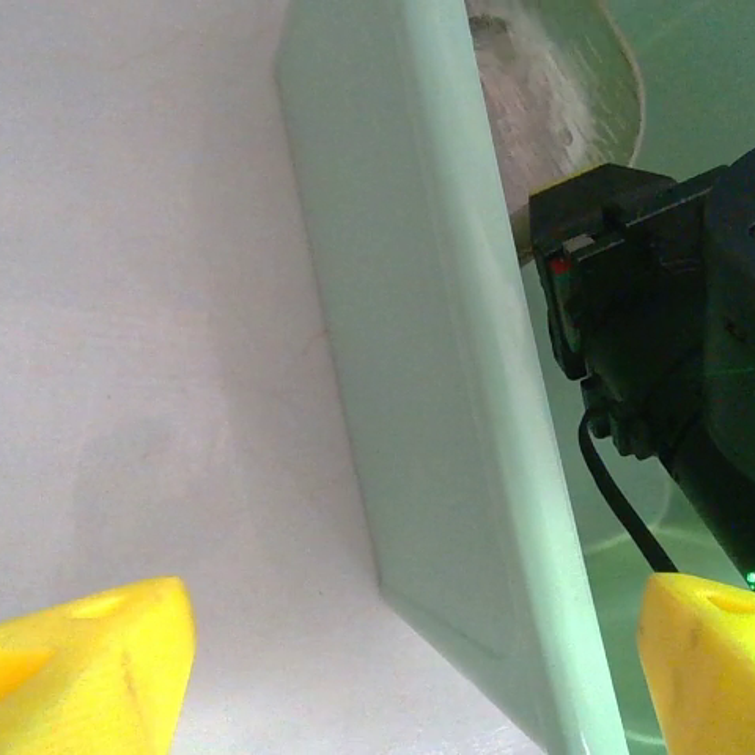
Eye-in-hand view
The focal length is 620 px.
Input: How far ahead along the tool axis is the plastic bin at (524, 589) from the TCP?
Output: Approx. 1.3 in.
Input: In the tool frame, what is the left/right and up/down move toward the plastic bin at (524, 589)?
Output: Aligning the claw with the plastic bin at (524, 589) in the end effector's frame takes 1.0 in to the right and 1.1 in down.
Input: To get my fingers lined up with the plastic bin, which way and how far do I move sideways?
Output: 1.0 in to the right to line up with the plastic bin.
